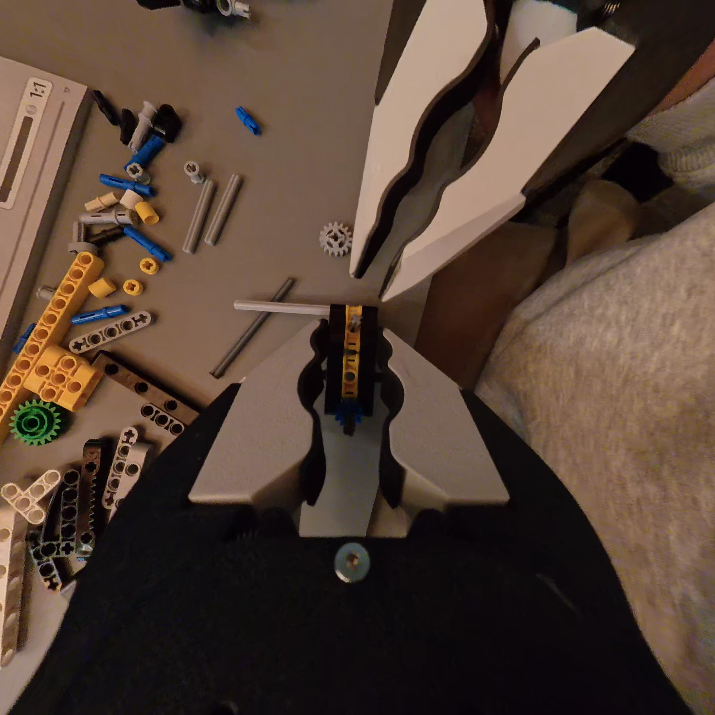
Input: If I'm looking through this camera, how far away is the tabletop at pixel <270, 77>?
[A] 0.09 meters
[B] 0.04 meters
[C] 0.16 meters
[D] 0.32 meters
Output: [C] 0.16 meters
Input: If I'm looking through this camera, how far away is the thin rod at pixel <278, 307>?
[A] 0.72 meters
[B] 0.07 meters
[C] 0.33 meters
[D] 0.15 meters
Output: [D] 0.15 meters
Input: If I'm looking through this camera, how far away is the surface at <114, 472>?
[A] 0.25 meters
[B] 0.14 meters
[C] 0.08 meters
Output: [B] 0.14 meters
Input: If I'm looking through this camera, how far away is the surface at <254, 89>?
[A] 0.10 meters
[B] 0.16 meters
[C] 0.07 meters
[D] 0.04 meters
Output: [B] 0.16 meters
